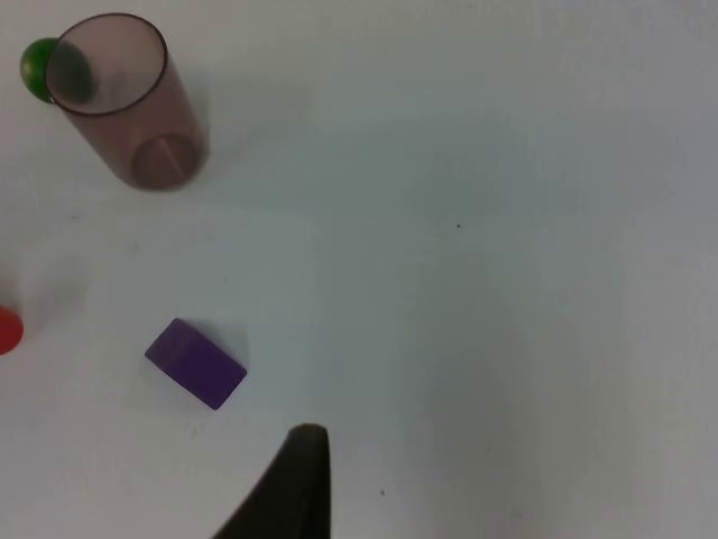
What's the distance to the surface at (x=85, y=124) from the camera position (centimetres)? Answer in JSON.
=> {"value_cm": 36.9}
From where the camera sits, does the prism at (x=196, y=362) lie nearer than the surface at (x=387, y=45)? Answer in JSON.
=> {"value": true}
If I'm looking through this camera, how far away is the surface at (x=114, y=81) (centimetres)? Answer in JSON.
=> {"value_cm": 42.2}
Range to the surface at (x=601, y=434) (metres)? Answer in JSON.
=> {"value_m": 0.381}
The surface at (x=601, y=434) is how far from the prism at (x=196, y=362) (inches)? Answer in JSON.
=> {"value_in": 9.0}
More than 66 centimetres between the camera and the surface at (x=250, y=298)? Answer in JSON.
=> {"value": false}
